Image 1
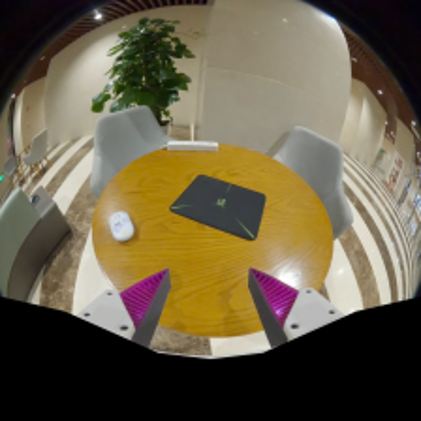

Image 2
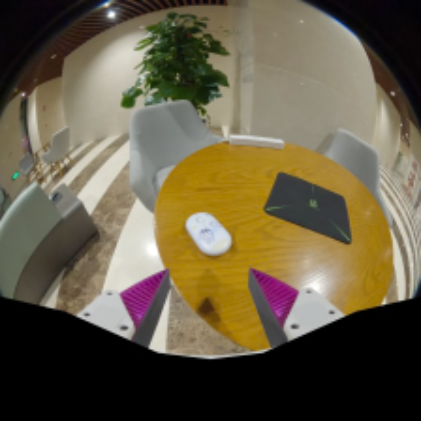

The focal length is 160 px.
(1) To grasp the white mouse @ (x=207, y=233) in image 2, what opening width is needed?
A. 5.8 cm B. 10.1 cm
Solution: A. 5.8 cm
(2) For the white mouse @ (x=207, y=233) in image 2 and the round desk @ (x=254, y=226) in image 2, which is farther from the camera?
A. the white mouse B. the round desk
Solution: B. the round desk
